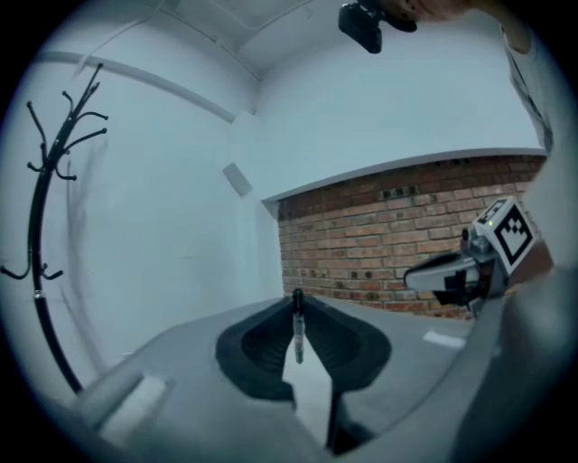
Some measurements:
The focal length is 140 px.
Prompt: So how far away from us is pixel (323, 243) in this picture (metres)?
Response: ~0.777 metres

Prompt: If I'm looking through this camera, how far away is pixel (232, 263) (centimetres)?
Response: ~80.0 centimetres

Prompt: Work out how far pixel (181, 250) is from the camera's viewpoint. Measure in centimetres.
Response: ~56.7 centimetres

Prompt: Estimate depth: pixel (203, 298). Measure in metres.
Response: ~0.615 metres

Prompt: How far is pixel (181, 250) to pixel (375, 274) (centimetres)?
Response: ~97.6 centimetres

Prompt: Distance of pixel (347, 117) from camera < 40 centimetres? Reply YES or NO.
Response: NO

